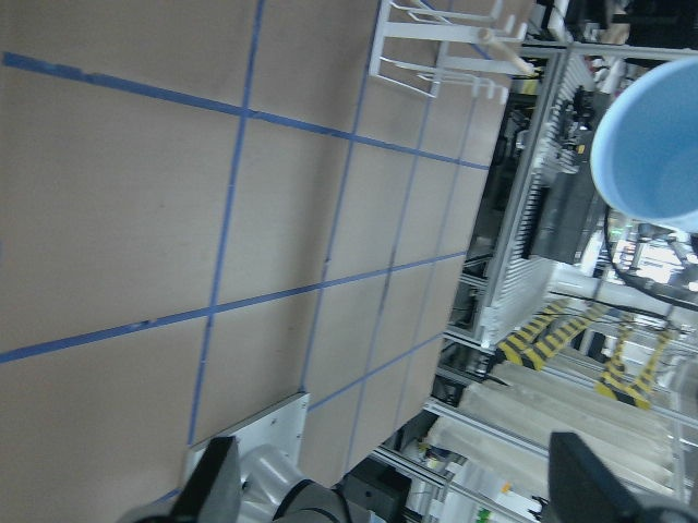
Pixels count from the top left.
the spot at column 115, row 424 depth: 21.6 inches
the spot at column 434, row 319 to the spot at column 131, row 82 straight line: 41.7 inches
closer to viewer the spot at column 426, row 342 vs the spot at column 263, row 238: the spot at column 263, row 238
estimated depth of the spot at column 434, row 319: 54.0 inches
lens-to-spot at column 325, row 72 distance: 27.0 inches
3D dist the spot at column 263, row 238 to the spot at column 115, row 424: 11.0 inches
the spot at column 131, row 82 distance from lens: 17.9 inches
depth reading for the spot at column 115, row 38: 17.0 inches
